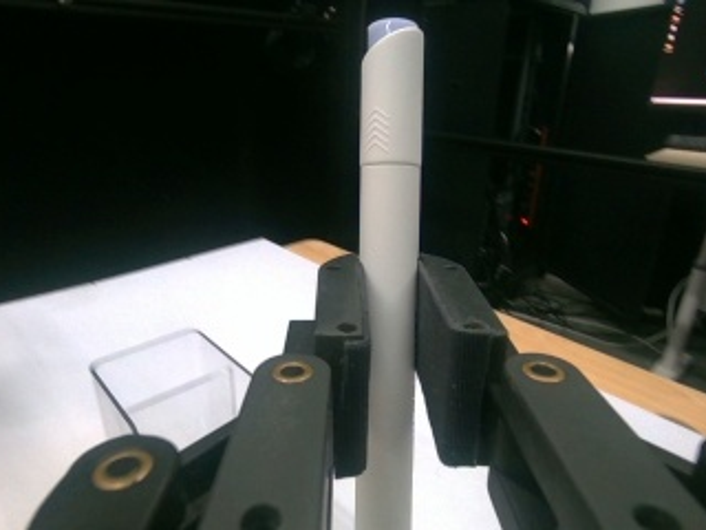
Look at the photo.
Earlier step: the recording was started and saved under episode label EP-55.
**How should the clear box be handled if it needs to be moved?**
Grip it gently by its walls so that it doesn't crack or tip over.

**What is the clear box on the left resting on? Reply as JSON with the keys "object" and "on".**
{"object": "clear box", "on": "white surface"}

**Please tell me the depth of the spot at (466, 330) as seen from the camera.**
7.4 centimeters.

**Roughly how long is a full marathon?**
About 42.2 kilometres

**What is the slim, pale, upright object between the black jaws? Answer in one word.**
Pen

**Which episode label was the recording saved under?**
The recording was saved under episode label EP-55.

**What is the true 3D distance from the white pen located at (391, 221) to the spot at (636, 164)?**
116.1 centimeters.

